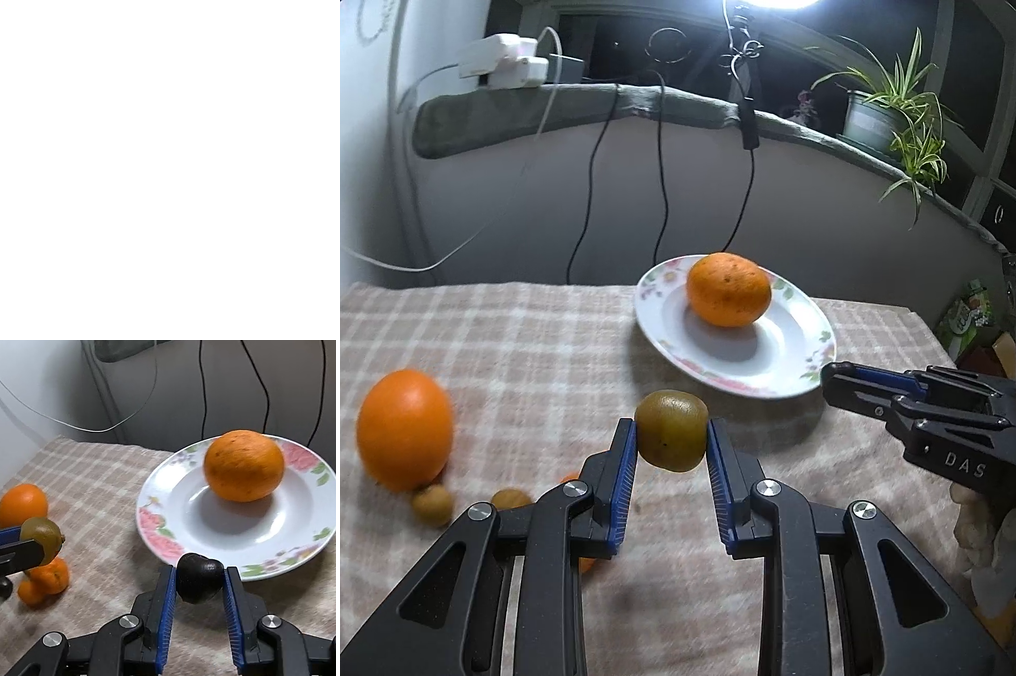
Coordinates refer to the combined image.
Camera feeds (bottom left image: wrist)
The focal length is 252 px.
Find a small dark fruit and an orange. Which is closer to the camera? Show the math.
Small dark fruit: pixel (199, 583), depth ≈ 11.1 cm
Orange: pixel (244, 465), depth ≈ 19.0 cm
Compare the depths: 11.1 < 19.0
Closer: small dark fruit
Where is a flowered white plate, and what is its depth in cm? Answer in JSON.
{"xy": [317, 514], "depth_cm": 18.6}
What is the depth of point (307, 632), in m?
0.145
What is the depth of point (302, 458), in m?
0.228
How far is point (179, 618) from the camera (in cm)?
17.2
